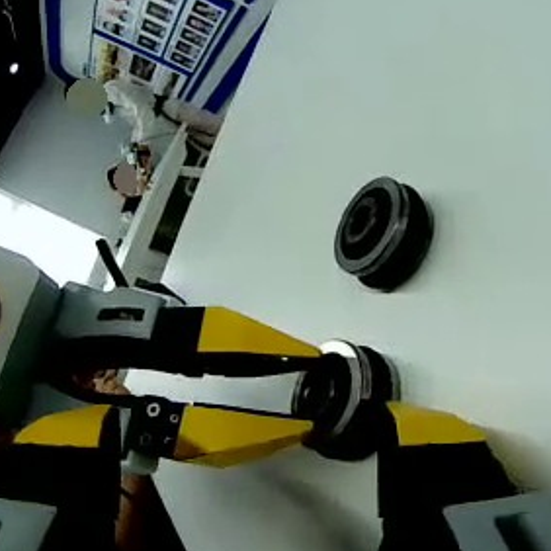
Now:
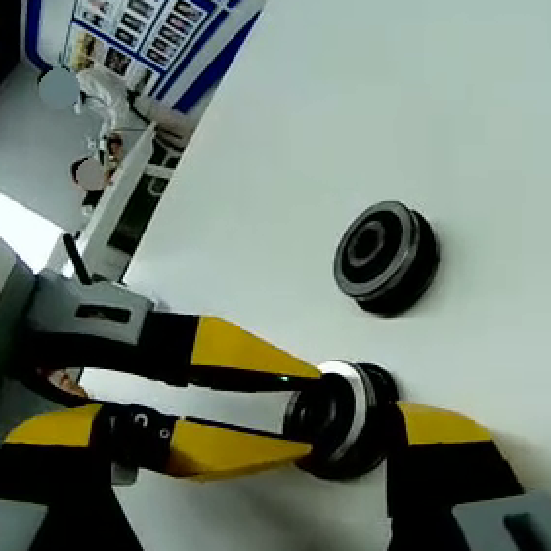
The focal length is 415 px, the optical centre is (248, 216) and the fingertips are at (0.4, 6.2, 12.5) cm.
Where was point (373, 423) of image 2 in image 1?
[365, 408]
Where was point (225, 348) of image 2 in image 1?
[228, 335]
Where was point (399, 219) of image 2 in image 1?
[389, 194]
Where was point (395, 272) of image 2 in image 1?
[387, 246]
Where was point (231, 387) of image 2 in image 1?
[242, 374]
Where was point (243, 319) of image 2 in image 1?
[245, 306]
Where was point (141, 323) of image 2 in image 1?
[153, 319]
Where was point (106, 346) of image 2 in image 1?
[125, 344]
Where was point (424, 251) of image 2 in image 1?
[415, 224]
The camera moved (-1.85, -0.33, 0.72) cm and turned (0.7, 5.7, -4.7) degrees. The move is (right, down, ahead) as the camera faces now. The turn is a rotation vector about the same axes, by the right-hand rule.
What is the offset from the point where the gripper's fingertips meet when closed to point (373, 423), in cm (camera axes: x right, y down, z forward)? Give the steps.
Same point in image 1: (365, 408)
Lens distortion: too large to triangulate
Depth by eye ≈ 11.7 cm
Right of the camera ≈ 4.0 cm
Down from the camera ≈ 6.6 cm
From the fingertips = (right, down, depth) − fingertips = (4.0, 6.6, 11.7) − (0.4, 6.2, 12.5) = (3.6, 0.4, -0.8) cm
Between the fingers? maybe
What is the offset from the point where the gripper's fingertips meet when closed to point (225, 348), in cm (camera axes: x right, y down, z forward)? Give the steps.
Same point in image 1: (228, 335)
Lens distortion: small
With the camera's turn undone = (228, 335) rotated by (-0.7, -5.7, 4.7) degrees = (176, 338)
Shift in x = 176 − 225 = -49 px
Pixels from centre = 176 − 248 = -72 px
Depth = (focal length × move right − pixels from centre × move ahead) / shift = (415 × (-1.85) − (-72) × 0.72) / (-49) = (-767.75 − (-51.84)) / (-49) = -715.91 / (-49) = 14.6 cm
Right of the camera ≈ -0.8 cm
Down from the camera ≈ 4.8 cm
From the fingertips = (right, down, depth) − fingertips = (-0.8, 4.8, 14.6) − (0.4, 6.2, 12.5) = (-1.2, -1.4, 2.1) cm
Between the fingers? no
